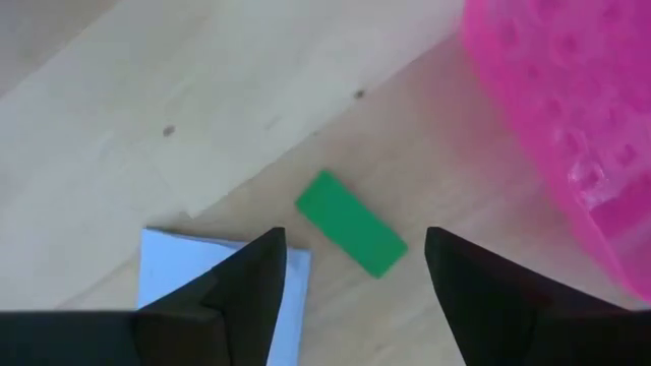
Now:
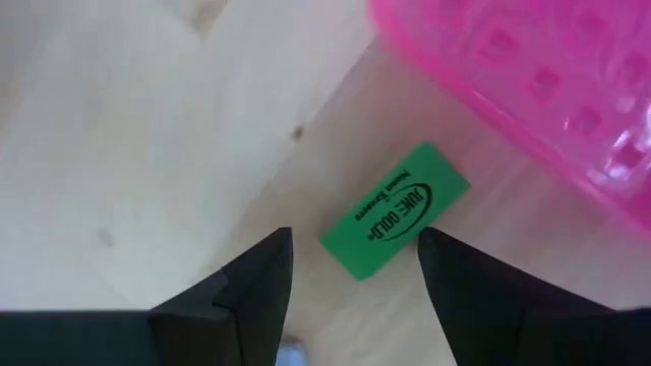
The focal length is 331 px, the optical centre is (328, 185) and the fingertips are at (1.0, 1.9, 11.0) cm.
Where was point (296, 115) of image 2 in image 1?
[360, 81]
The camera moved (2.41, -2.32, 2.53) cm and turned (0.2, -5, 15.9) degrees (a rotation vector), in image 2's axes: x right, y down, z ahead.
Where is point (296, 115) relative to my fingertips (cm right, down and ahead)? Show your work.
Match in image 1: (360, 81)
Lens distortion: small
With the camera's turn undone = (360, 81) rotated by (-0.2, 5, -15.9) degrees = (359, 73)
Shift in x = 359 - 296 = 63 px
Pixels from centre = 359 - 328 = 31 px
Depth = (focal length * move right - pixels from centre * move ahead) / shift = (331 * 2.41 - 31 * 2.53) / 63 = (797.71 - 78.43) / 63 = 719.28 / 63 = 11.4 cm
Right of the camera = (x - centre x) * depth / focal length = (296 - 328) * 11.4 / 331 = -1.1 cm
Down from the camera = (y - centre y) * depth / focal length = (115 - 185) * 11.4 / 331 = -2.4 cm
Offset = (right, down, depth) - fingertips = (-1.1, -2.4, 11.4) - (1.0, 1.9, 11.0) = (-2.1, -4.3, 0.4) cm
Between the fingers? no
